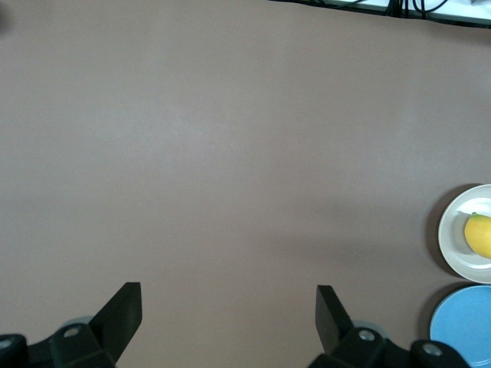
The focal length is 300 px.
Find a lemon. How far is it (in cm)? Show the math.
Pixel: (478, 226)
Edge pixels: (477, 214), (477, 253)
Apparent size = 253 - 214 = 39 px
Actual size ~ 7.4 cm
Depth = focal length * actual size / apparent size = 300 * 7.4 / 39 = 56.9 cm
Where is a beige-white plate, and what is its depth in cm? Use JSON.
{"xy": [469, 264], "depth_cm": 59.5}
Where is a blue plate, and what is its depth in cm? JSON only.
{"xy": [461, 321], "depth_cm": 60.7}
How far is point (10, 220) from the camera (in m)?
0.630
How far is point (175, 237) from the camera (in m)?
0.622
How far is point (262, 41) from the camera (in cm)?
59.7
